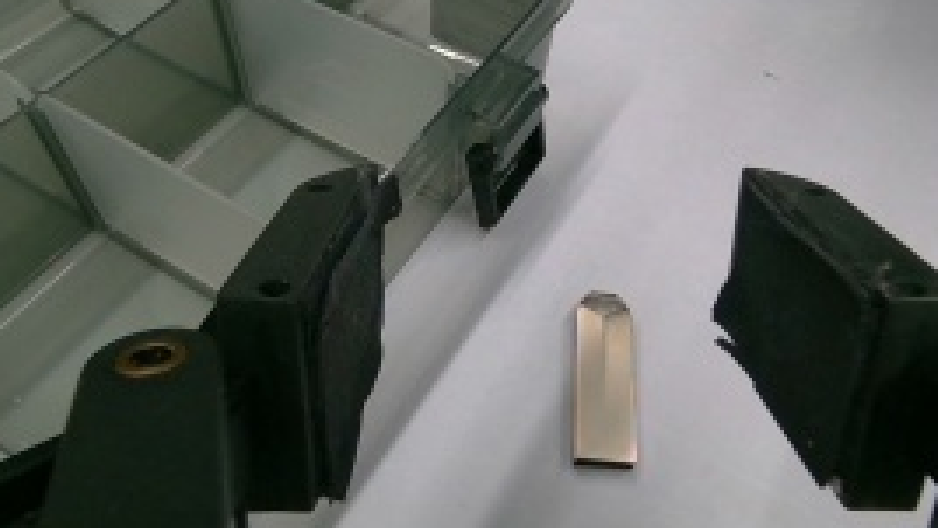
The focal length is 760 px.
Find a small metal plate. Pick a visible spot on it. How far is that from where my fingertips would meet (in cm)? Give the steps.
Where the fingertips would meet: at (579, 241), depth: about 11.2 cm
Small metal plate: at (607, 442), depth: about 15.0 cm
Ahead = object depth - fingertip depth = 15.0 - 11.2 = 3.8 cm
Right of the fingertips: about 0.9 cm
Down from the fingertips: about 4.0 cm
Distance = sqrt(ahead^2 + right^2 + down^2) = sqrt(3.8^2 + 0.9^2 + 4.0^2) = 5.6 cm
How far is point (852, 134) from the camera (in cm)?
21.4
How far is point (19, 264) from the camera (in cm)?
15.5
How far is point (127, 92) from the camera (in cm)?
16.0
